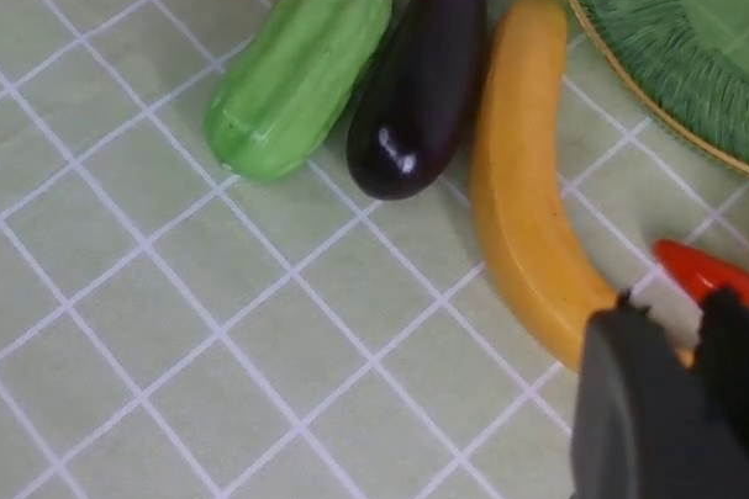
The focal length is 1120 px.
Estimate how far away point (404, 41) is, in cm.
47.6
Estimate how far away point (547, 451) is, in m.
0.431
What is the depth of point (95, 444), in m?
0.425
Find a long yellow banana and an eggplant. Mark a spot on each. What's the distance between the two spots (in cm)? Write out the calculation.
Long yellow banana: pixel (553, 290), depth: about 42.9 cm
Eggplant: pixel (422, 84), depth: about 46.2 cm
Offset in the image plane: about 9.1 cm
Depth offset = 46.2 - 42.9 = 3.3 cm
Distance = sqrt(offset in the image plane^2 + depth offset^2) = sqrt(9.1^2 + 3.3^2) = 9.7 cm
